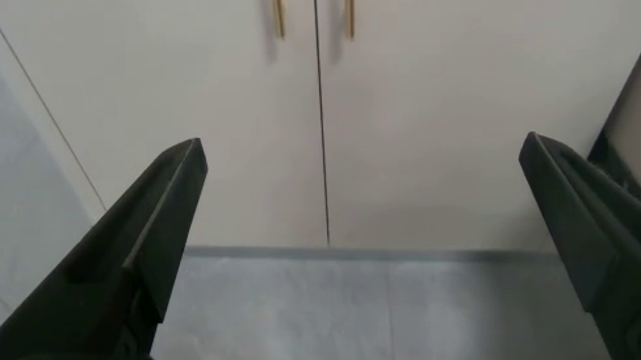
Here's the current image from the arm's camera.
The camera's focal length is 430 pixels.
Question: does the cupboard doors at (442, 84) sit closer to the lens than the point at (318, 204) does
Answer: yes

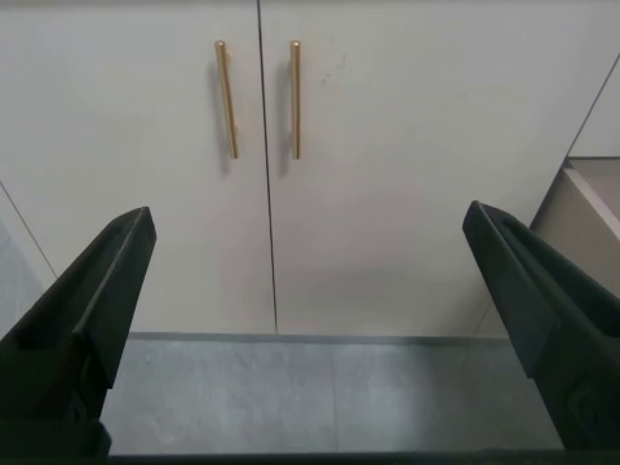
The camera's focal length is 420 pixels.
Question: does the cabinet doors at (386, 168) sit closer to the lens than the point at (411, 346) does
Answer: yes

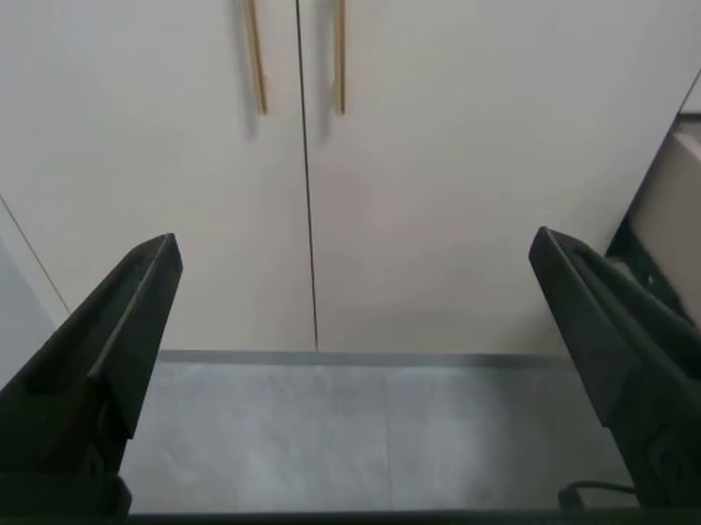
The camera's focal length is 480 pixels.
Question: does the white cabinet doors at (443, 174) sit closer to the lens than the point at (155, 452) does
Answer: yes

